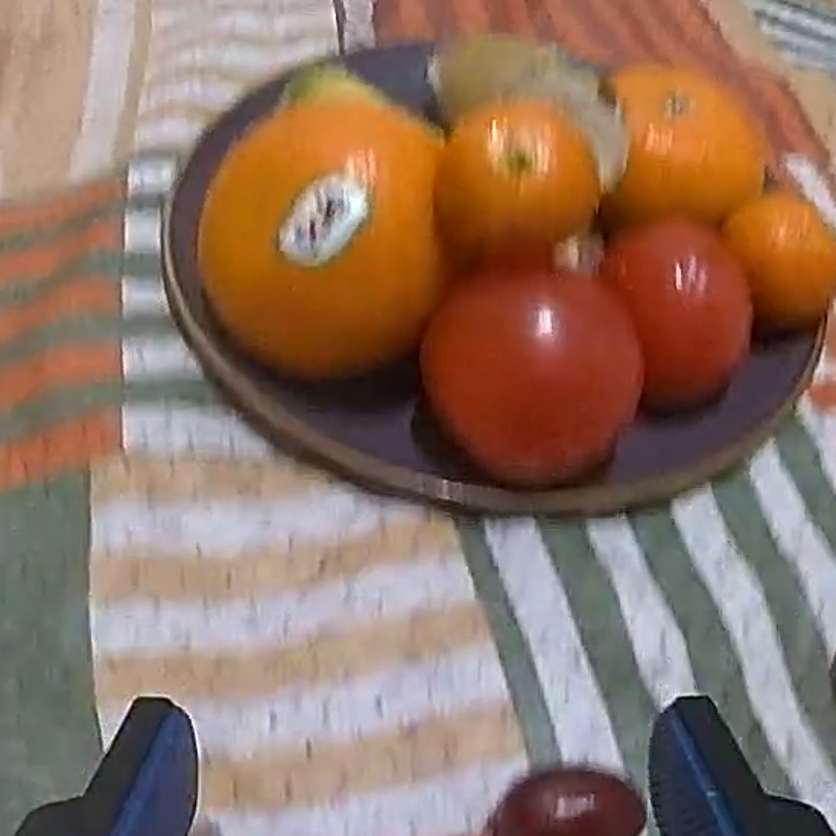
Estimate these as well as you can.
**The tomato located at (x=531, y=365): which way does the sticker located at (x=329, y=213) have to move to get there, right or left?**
Right.

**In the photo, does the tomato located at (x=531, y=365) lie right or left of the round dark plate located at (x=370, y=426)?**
Right.

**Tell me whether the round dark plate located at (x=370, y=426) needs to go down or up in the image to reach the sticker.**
Up.

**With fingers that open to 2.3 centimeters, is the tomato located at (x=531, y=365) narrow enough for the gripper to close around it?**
No.

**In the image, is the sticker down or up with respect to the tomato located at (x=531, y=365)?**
Up.

